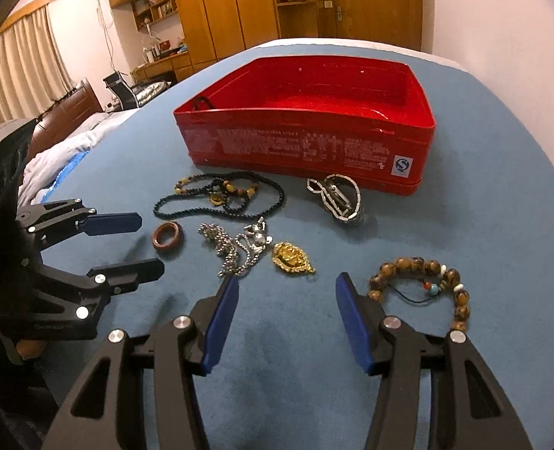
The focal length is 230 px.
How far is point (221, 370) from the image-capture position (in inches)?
4.57

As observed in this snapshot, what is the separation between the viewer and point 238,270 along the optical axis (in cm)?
15.7

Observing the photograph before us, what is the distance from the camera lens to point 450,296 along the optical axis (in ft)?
0.39

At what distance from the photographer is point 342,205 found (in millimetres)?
162

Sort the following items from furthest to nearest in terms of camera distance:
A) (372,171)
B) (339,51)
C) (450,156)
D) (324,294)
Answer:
1. (339,51)
2. (450,156)
3. (372,171)
4. (324,294)

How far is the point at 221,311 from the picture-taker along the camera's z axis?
3.54 inches

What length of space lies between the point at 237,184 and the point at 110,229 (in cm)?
12.6

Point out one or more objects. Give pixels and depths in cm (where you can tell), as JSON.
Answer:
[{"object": "metal watch band", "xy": [338, 201]}, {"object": "bed", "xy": [71, 144]}, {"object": "red tray", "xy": [310, 140], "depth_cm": 17.6}, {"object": "brown ring", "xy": [167, 236]}, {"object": "brown bead bracelet", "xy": [429, 286]}, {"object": "black bead necklace", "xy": [219, 197]}]

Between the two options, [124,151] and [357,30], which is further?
[357,30]

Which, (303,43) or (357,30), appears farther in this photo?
(357,30)

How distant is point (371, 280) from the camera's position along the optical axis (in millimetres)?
131

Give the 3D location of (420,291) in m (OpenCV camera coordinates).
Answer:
(0.093, 0.044, 0.127)

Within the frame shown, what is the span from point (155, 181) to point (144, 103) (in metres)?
2.29

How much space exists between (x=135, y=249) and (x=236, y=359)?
5.29 inches

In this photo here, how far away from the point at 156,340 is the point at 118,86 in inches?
101.88

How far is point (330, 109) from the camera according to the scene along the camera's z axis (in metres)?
0.30

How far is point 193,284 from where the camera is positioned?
15.6 cm

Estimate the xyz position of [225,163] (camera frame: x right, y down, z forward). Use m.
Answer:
(-0.054, -0.063, 0.232)
